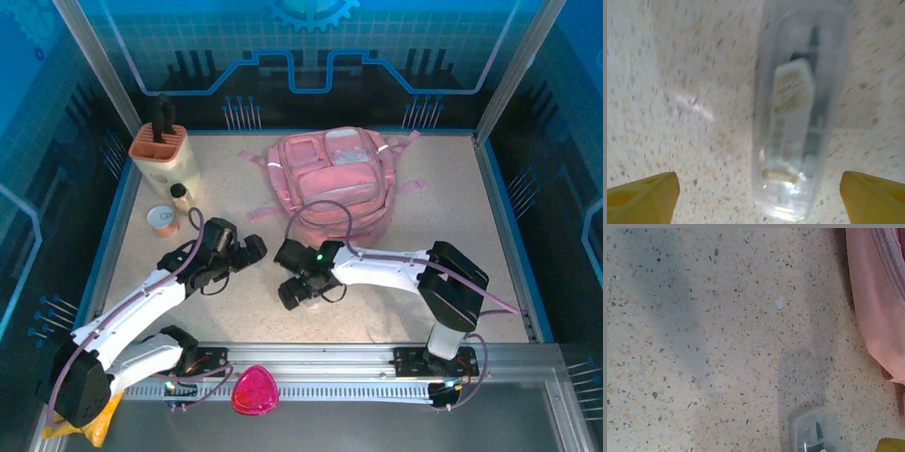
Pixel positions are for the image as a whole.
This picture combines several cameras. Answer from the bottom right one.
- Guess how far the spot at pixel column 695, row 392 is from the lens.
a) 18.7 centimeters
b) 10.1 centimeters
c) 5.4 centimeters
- a
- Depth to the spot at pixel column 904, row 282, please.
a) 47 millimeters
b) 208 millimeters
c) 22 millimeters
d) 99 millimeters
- b
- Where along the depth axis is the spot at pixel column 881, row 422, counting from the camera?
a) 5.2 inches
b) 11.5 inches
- b
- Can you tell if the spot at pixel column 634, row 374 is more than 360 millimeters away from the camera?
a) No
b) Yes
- a
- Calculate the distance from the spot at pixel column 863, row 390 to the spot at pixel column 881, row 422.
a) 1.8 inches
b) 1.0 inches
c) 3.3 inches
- a
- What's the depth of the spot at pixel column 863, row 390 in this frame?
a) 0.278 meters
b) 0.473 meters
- a
